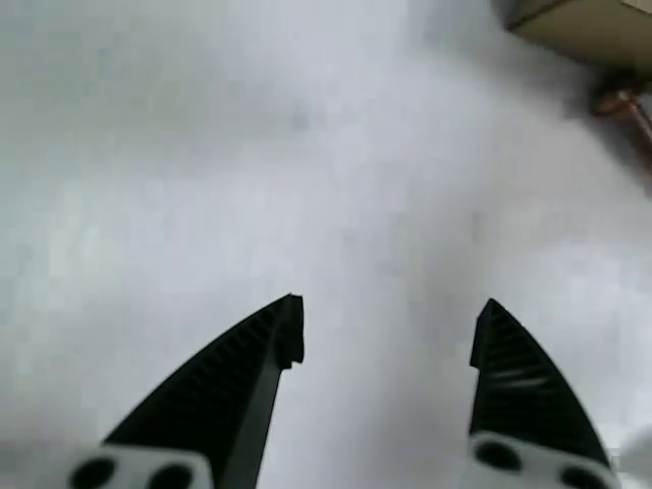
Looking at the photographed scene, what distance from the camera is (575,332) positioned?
0.711 feet

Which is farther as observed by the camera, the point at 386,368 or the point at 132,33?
the point at 386,368

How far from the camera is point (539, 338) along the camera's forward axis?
21.5 cm

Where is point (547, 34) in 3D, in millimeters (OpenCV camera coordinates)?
(84, -80, 176)

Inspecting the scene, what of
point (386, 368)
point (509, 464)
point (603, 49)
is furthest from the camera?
point (386, 368)

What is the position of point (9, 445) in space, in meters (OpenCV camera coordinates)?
(-0.134, 0.085, 0.194)

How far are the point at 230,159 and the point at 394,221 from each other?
0.244ft

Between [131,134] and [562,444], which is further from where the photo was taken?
[131,134]

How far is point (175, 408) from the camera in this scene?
0.297 ft

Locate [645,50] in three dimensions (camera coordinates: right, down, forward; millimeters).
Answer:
(114, -69, 163)

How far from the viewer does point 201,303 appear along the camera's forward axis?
19.6 cm

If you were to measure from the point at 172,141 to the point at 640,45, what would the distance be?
17.6 centimetres

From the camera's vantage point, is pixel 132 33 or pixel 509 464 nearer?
pixel 509 464

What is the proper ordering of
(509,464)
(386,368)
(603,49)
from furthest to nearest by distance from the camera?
(386,368), (603,49), (509,464)

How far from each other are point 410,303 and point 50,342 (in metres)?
0.15

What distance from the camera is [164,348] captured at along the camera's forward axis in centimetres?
19.6

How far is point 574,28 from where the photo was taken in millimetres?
165

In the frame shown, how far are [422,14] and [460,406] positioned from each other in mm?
173

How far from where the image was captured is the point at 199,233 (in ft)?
0.63

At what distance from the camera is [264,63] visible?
0.610 feet

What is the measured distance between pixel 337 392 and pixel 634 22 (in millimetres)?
178

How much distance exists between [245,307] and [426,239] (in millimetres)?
84

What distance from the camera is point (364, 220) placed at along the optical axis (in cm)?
19.9
